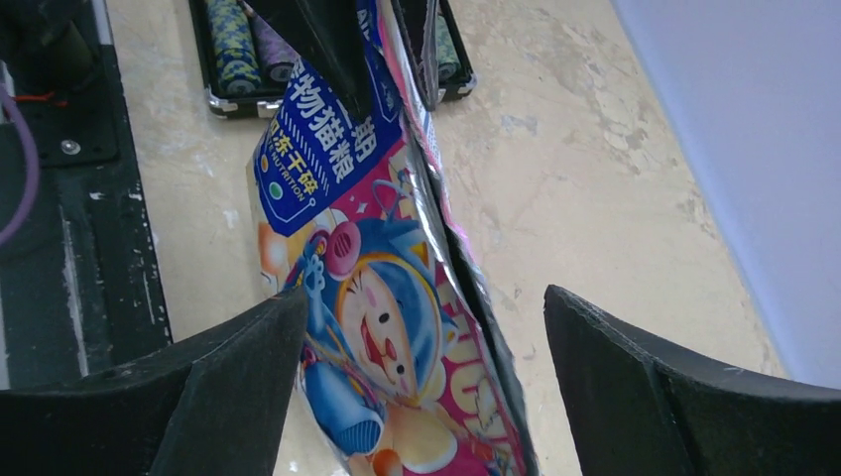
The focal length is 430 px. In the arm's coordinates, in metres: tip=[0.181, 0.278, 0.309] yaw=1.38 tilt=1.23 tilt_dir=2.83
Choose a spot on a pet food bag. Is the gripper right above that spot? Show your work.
Pet food bag: at (407, 382)
Where the gripper would land: (377, 353)
Error right in the image: about 0.014 m
Error up in the image: about -0.015 m
Image right, in the arm's axes = (cos(yaw), sin(yaw)) = (cos(1.38), sin(1.38)) = (0.190, 0.982)
Image up, in the arm's axes = (-sin(yaw), cos(yaw)) = (-0.982, 0.190)
Move = error right * image right + error up * image up = 0.014 * (0.190, 0.982) + (-0.015) * (-0.982, 0.190) = (0.017, 0.011) m
New position = tip + move = (0.181, 0.278) + (0.017, 0.011) = (0.198, 0.289) m
Distance to move = sqrt(0.017^2 + 0.011^2) = 0.02025 m
Lined up (within 0.02 m)? 0.02025 >= 0.02, so no
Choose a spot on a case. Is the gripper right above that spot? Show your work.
Case: at (258, 104)
Where the gripper would land: (377, 353)
Error right in the image: about -0.100 m
Error up in the image: about 0.263 m
Image right, in the arm's axes = (cos(yaw), sin(yaw)) = (cos(1.38), sin(1.38)) = (0.190, 0.982)
Image up, in the arm's axes = (-sin(yaw), cos(yaw)) = (-0.982, 0.190)
Move = error right * image right + error up * image up = -0.100 * (0.190, 0.982) + 0.263 * (-0.982, 0.190) = (-0.277, -0.048) m
New position = tip + move = (0.181, 0.278) + (-0.277, -0.048) = (-0.096, 0.230) m
Distance to move = sqrt((-0.277)^2 + (-0.048)^2) = 0.281 m
Lined up (within 0.02 m)? 0.281 >= 0.02, so no
